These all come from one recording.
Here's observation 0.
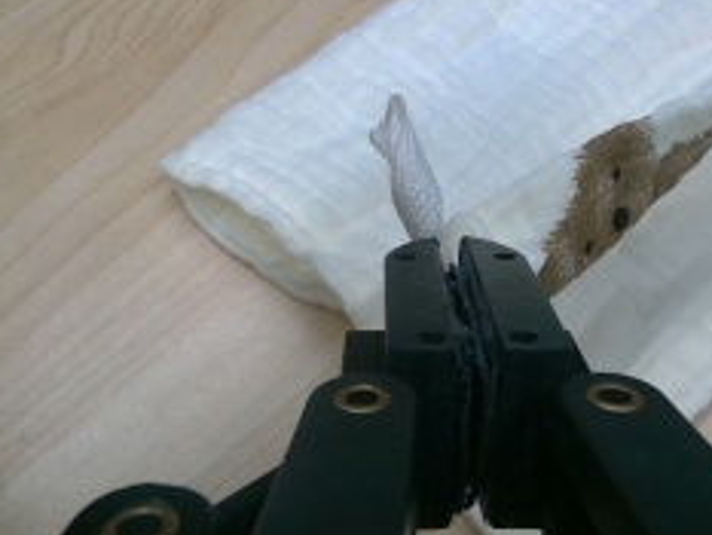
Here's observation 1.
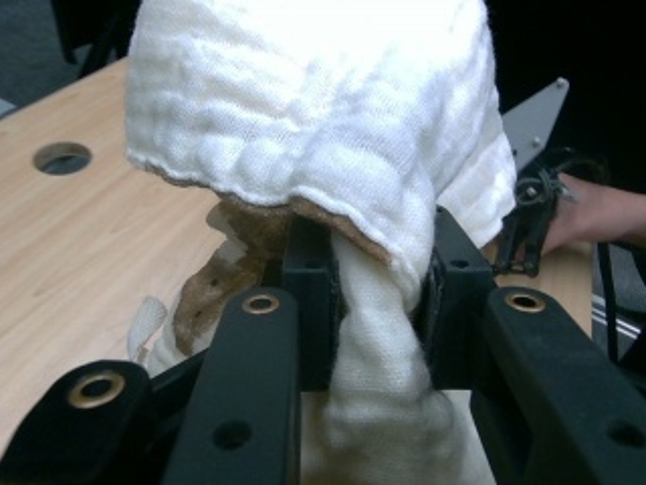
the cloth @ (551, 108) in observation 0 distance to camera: 19 centimeters
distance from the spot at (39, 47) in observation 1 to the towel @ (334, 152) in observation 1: 208 centimeters
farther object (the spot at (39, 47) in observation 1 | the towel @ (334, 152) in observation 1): the spot at (39, 47) in observation 1
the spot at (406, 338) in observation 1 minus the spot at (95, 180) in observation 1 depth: -33 centimeters
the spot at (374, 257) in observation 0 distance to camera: 17 centimeters
